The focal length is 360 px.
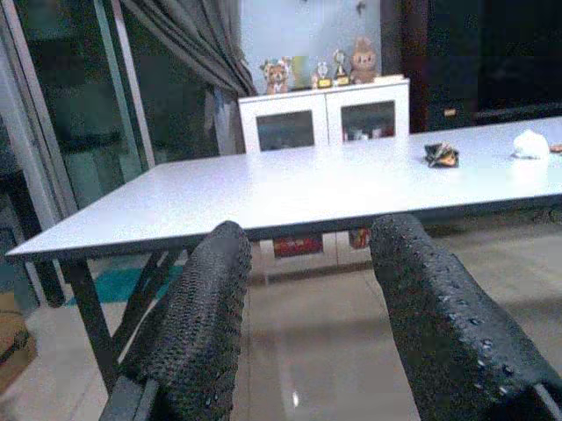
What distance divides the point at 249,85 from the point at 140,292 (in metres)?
1.24

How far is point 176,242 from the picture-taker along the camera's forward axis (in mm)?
532

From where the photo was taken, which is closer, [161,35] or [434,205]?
[434,205]

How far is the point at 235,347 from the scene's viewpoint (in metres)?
0.07

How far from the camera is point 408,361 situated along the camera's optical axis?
79 millimetres

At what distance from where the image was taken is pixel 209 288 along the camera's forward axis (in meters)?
0.07

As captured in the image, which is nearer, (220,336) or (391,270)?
(220,336)

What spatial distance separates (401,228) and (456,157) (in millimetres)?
681

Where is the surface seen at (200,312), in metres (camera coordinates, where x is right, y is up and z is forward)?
(-0.015, -0.018, 0.063)

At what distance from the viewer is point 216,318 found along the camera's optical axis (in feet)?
0.21

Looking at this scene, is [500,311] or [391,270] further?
[391,270]

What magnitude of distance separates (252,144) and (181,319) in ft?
4.73

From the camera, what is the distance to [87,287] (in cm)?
56.8

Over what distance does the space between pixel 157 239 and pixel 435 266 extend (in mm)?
510

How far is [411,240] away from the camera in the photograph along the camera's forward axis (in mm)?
83

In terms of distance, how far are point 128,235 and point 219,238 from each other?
520 mm

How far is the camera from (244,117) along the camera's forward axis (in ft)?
4.71

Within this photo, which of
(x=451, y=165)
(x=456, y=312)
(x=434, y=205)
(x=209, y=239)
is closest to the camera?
(x=456, y=312)

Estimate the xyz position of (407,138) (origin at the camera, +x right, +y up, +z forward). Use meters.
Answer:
(0.357, 0.210, 1.045)

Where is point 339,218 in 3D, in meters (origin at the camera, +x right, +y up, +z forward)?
(0.077, -0.013, 0.505)

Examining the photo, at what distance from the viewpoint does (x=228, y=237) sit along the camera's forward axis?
0.09 metres

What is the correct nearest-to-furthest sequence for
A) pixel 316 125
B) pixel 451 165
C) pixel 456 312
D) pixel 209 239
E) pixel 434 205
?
pixel 456 312
pixel 209 239
pixel 434 205
pixel 451 165
pixel 316 125

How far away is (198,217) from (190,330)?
1.792ft
